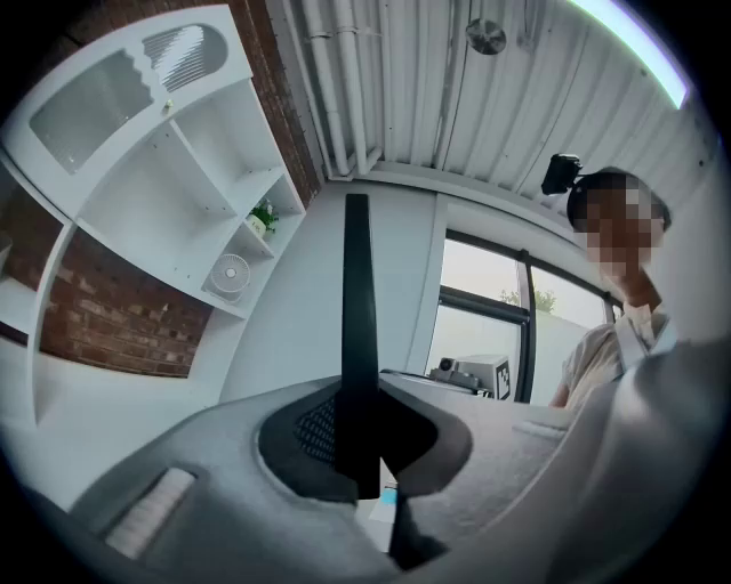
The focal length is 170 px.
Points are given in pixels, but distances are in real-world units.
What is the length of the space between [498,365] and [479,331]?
4.179 feet

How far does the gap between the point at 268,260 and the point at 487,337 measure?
1570 mm

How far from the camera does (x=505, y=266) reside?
1.463 metres

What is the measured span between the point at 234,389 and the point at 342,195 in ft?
5.407

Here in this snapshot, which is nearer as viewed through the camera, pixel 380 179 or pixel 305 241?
pixel 305 241

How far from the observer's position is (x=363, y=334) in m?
0.096

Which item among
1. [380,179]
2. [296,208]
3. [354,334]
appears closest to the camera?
[354,334]

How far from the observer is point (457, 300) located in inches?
47.79

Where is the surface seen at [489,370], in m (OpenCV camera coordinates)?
(0.147, 0.095, 0.167)

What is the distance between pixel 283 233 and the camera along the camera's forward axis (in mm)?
844

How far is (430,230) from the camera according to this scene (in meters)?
1.201

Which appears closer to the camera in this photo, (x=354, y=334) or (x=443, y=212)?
(x=354, y=334)

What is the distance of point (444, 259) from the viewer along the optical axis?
1.483 m

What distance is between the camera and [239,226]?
1.753ft

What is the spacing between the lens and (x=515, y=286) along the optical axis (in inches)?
54.25

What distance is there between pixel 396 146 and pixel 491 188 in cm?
92.8

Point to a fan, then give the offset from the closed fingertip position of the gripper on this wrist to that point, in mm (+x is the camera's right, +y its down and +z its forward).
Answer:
(231, 273), offset (-524, -118, 460)

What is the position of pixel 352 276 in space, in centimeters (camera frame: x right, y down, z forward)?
(-0.7, -0.8, 10.2)
